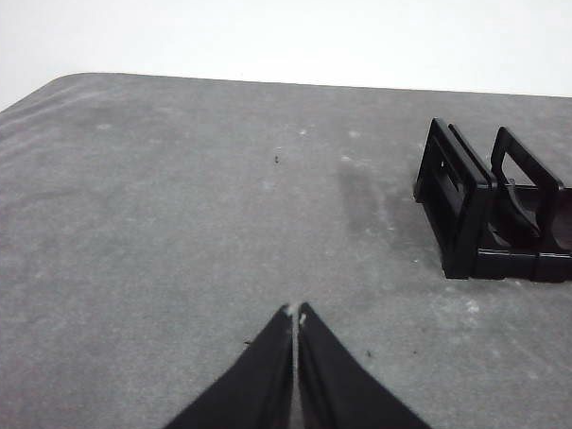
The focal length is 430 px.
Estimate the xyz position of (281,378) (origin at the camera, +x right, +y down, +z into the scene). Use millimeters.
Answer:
(-1, 35, 91)

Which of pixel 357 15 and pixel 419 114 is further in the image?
pixel 357 15

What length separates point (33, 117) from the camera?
0.533m

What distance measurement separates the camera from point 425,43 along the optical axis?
664 millimetres

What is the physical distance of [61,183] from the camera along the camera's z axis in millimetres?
404

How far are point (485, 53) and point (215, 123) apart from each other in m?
0.443

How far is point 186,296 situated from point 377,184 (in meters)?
0.226

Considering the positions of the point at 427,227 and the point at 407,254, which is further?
the point at 427,227

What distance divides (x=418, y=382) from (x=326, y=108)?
444mm

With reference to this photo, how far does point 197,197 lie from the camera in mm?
392

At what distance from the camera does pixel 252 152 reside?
478mm

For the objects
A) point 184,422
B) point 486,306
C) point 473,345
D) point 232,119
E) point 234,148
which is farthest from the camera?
point 232,119

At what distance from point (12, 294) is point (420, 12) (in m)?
0.627

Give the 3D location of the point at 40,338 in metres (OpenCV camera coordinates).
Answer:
(-0.143, 0.073, 0.255)

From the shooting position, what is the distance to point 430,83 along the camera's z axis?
2.288ft

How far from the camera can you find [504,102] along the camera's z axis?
26.11 inches

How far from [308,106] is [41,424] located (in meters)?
0.500

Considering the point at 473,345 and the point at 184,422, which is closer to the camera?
the point at 184,422

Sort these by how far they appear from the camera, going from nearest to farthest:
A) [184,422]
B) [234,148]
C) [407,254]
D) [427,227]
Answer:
[184,422]
[407,254]
[427,227]
[234,148]

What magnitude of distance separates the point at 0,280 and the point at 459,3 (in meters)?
0.664

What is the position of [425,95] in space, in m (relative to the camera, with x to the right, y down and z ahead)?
(0.220, -0.187, 0.673)

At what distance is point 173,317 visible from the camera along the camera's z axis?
0.891 ft

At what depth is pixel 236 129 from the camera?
0.528 metres
